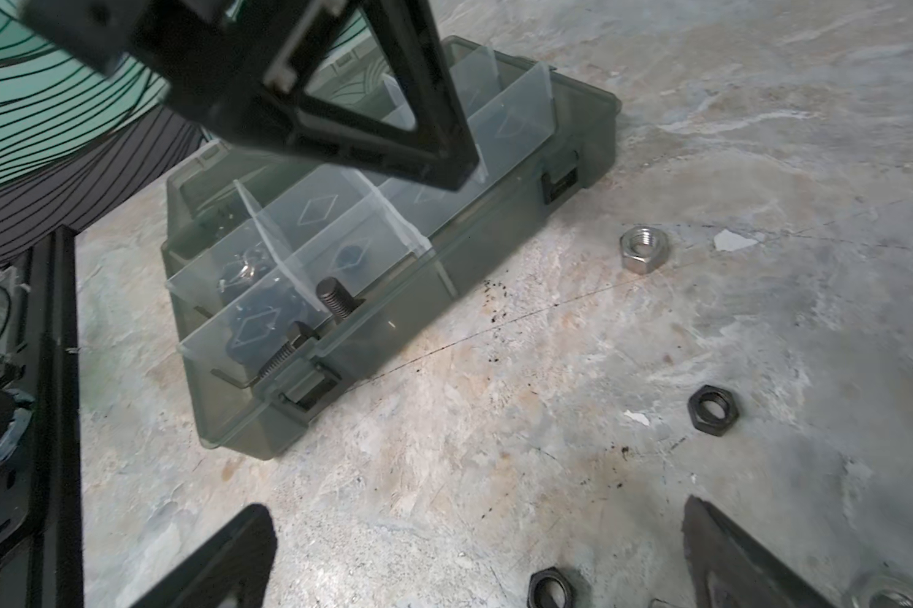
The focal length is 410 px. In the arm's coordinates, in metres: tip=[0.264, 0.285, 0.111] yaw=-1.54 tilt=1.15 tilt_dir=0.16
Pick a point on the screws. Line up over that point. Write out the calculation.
Screws: at (332, 301)
Spot straight below the gripper: (534, 573)
Offset right in the image ≈ -0.106 m
Offset up in the image ≈ 0.132 m
Image right, in the arm's axes = (cos(yaw), sin(yaw)) = (cos(-1.54), sin(-1.54)) = (0.031, -1.000)
Image up, in the arm's axes = (-sin(yaw), cos(yaw)) = (1.000, 0.031)
Move = offset right × image right + offset up × image up = -0.106 × (0.031, -1.000) + 0.132 × (1.000, 0.031) = (0.129, 0.110) m
New position = tip + move = (0.264, 0.285) + (0.129, 0.110) = (0.393, 0.395) m
Distance to move = √(0.129² + 0.110²) = 0.170 m
Lined up before the move (within 0.02 m)? 0.170 ≥ 0.02, so no
